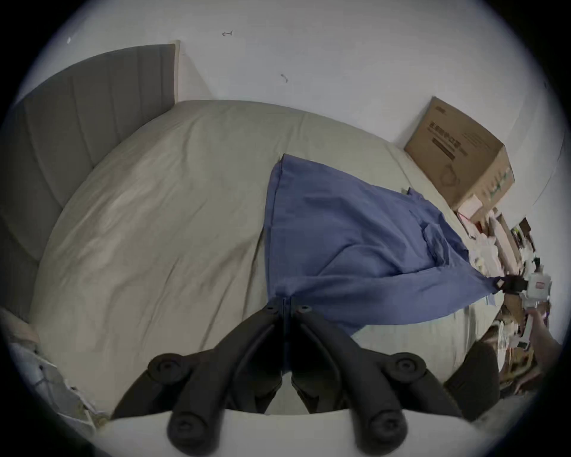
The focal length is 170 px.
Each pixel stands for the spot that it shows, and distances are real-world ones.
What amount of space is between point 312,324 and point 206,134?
52.9 centimetres

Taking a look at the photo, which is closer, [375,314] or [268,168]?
[375,314]

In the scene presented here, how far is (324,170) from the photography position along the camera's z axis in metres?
0.363

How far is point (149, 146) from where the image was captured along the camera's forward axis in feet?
1.098

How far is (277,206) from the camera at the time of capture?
281 mm

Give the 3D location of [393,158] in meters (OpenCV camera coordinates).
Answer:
(0.527, -0.350, 0.677)

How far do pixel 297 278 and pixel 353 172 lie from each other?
0.376 metres

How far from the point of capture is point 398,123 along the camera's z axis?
799 millimetres

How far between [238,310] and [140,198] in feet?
0.891

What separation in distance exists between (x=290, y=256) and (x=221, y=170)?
0.757 ft

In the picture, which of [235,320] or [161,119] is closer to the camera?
[235,320]

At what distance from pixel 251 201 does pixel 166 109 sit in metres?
0.792

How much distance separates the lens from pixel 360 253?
244mm

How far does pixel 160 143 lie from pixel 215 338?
497 millimetres

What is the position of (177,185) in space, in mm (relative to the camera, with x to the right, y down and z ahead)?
(-207, -83, 273)

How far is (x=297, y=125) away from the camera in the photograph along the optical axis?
23.10 inches

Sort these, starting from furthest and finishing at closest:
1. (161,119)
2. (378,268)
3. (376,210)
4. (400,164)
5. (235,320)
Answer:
(400,164), (161,119), (376,210), (378,268), (235,320)

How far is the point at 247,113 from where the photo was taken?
1.888ft

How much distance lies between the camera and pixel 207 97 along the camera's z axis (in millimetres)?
677

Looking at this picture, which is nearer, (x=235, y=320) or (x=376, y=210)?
(x=235, y=320)

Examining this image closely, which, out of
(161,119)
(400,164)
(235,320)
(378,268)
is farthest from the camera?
(400,164)

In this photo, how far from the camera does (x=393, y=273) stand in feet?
0.791

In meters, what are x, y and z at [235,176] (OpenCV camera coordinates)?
(-0.102, -0.106, 0.319)
